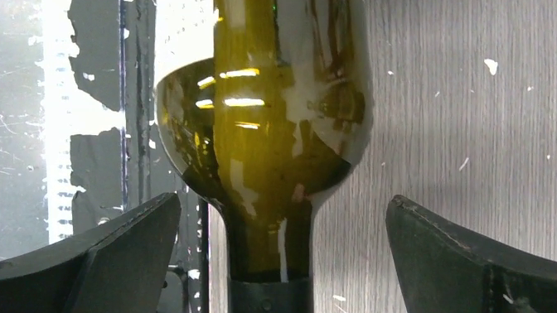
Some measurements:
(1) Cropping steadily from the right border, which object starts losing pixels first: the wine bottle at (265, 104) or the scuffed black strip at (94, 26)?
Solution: The wine bottle
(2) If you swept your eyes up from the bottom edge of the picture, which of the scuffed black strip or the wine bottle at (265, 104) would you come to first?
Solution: The wine bottle
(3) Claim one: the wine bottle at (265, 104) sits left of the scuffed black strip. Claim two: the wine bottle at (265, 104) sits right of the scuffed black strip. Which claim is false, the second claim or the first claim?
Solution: The first claim
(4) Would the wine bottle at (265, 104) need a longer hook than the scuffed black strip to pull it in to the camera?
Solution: No
